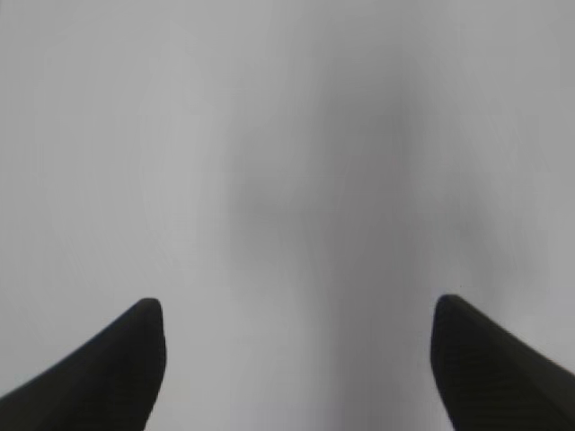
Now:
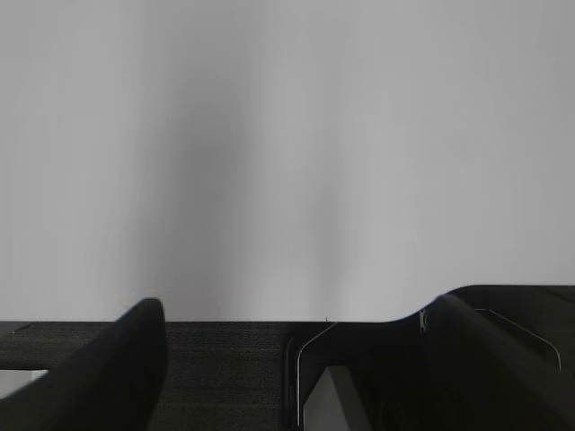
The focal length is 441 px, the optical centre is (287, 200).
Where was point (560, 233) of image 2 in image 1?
out of view
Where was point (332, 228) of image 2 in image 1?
out of view
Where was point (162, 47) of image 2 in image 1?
out of view
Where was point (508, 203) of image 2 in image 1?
out of view
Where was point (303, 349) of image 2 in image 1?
out of view
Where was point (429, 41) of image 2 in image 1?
out of view
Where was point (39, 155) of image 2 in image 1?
out of view
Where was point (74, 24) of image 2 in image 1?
out of view
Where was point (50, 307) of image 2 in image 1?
out of view
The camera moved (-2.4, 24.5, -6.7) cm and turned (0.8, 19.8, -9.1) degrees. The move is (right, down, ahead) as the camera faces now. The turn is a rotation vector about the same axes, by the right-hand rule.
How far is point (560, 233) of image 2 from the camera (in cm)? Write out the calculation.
Same point in image 1: out of view, so can't triangulate
Depth by eye ≈ 26.4 cm
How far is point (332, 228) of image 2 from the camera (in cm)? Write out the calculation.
Same point in image 1: out of view, so can't triangulate
Depth by eye ≈ 26.4 cm
